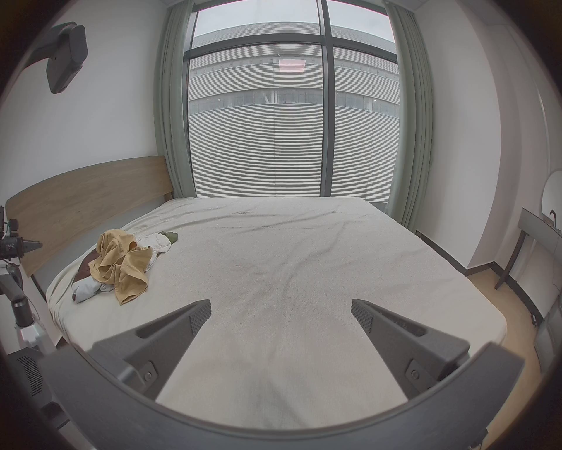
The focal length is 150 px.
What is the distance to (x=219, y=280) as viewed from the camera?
45.0 centimetres

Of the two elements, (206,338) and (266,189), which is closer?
(206,338)

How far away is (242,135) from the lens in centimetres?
131.8

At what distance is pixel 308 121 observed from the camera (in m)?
1.266

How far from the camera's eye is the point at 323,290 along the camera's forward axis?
1.335ft

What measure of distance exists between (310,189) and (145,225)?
1.455 m

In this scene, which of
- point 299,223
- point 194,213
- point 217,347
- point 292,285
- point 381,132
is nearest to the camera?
point 217,347

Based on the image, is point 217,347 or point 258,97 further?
point 258,97

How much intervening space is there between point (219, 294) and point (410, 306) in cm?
54.9

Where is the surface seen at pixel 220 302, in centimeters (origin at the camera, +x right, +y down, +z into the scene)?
(-16.4, 21.0, 37.5)

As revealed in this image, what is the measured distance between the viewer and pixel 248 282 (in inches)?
17.54

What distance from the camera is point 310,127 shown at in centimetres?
128.8

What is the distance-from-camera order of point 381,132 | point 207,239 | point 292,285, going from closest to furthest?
point 292,285, point 207,239, point 381,132

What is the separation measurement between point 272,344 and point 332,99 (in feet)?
5.369

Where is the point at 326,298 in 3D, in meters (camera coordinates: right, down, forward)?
(0.125, 0.196, 0.380)

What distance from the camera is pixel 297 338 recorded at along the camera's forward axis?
0.283 metres

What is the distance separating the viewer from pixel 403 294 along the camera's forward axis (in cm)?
35.7

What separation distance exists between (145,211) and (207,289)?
1.276 meters

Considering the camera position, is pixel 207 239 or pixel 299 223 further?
pixel 299 223

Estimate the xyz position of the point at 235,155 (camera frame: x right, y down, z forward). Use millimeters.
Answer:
(-445, -696, 1390)

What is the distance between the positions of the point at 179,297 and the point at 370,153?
5.625ft

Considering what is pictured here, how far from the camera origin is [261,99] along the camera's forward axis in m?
1.179

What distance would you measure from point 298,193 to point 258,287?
124.9 cm
